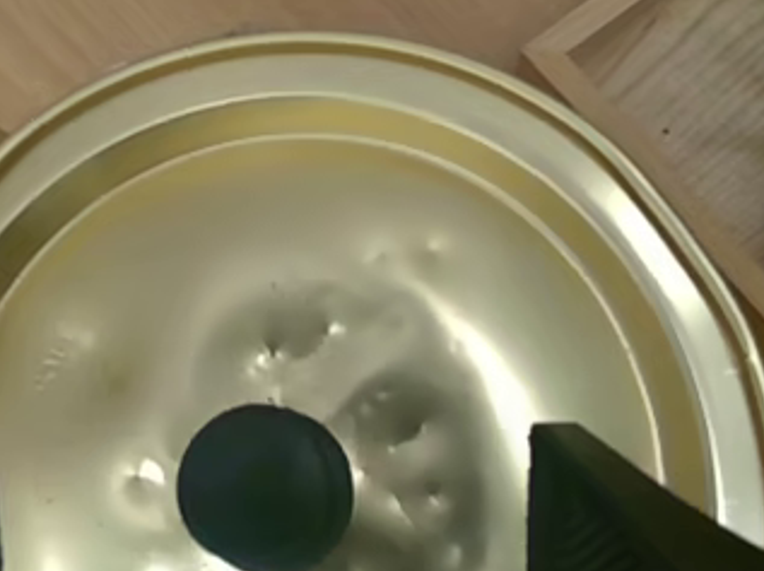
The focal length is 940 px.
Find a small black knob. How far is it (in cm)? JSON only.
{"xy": [263, 478], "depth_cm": 13.9}
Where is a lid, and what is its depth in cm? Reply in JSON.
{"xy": [350, 234], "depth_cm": 17.8}
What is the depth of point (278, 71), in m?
0.183
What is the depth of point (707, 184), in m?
0.239
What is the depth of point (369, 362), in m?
0.168
